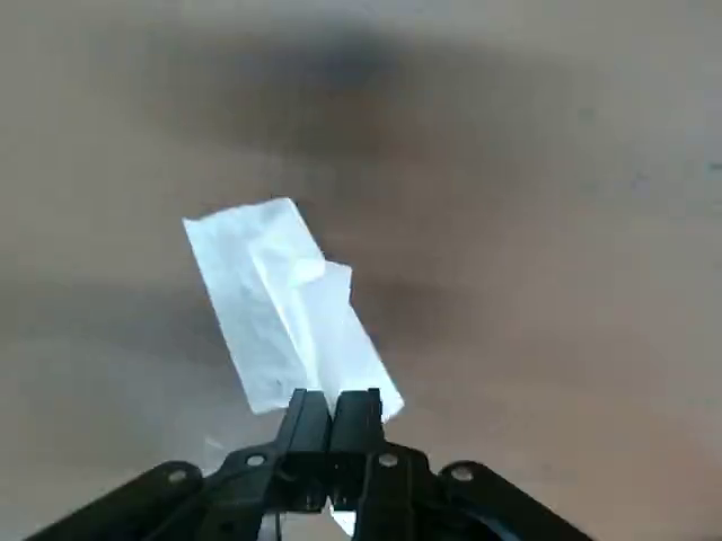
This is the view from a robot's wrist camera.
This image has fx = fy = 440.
depth at point x=113, y=159 (cm): 16.3
point x=390, y=161 z-depth (cm): 16.8
point x=84, y=141 range from camera (cm): 15.9
z offset point x=636, y=486 from point x=623, y=21 (cm): 12.4
camera depth of point x=529, y=169 (cm): 17.2
point x=212, y=453 observed depth (cm): 24.2
